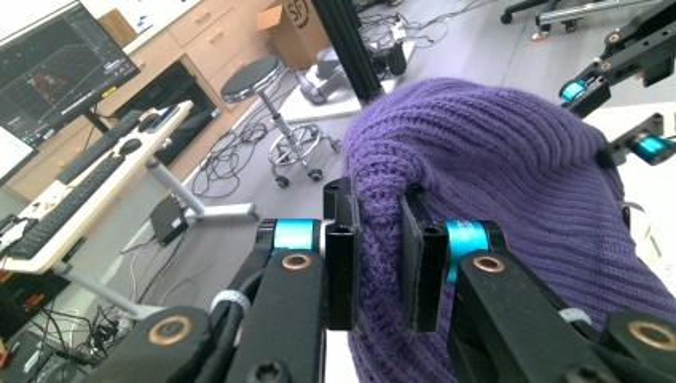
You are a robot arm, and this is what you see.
> What's the length of the vector from the spot at pixel 182,222 to the spot at pixel 29,86? [m] A rough figure will do.
around 0.9 m
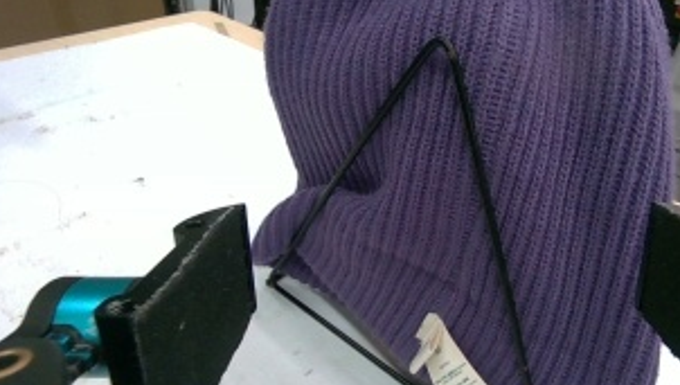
> What's the length of the vector from the spot at pixel 613,359 to the spot at pixel 618,91? [m] A rough figure will do.
around 0.1 m
